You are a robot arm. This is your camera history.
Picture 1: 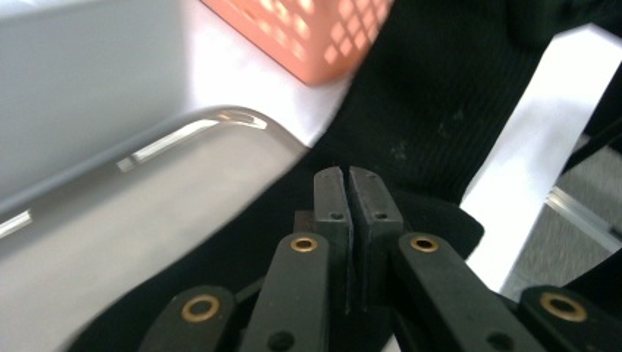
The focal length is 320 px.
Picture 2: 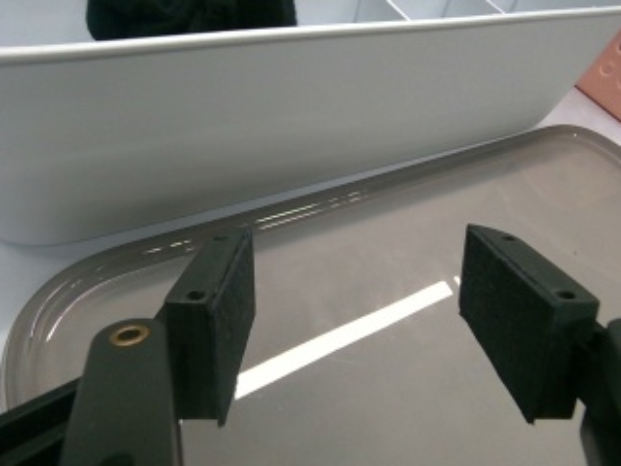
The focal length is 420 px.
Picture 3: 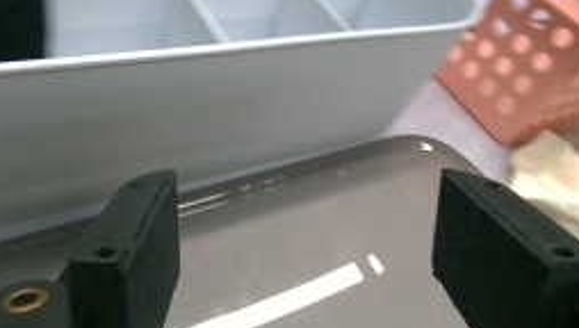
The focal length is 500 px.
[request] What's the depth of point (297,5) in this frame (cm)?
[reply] 24.3
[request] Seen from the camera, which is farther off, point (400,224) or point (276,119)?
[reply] point (400,224)
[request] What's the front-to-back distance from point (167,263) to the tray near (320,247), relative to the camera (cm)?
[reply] 11.9
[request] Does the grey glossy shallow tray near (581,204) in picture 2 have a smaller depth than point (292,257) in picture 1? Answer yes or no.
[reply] No.
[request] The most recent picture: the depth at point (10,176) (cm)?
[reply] 14.4
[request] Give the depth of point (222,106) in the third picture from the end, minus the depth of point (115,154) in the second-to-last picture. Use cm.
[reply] 7.6
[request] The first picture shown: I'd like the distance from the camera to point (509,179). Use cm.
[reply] 21.0
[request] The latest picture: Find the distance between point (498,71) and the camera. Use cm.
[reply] 28.8
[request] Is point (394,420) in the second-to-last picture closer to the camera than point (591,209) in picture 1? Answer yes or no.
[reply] Yes.
